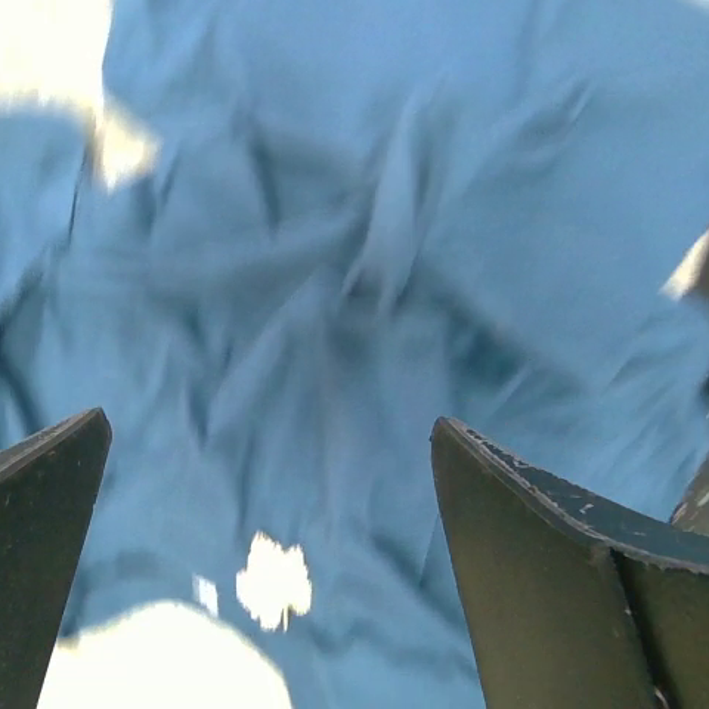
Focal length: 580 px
hand lateral shift for the garment located at (415, 213): 6.0 centimetres right
the garment located at (415, 213) approach depth from the gripper tips: 13.3 centimetres
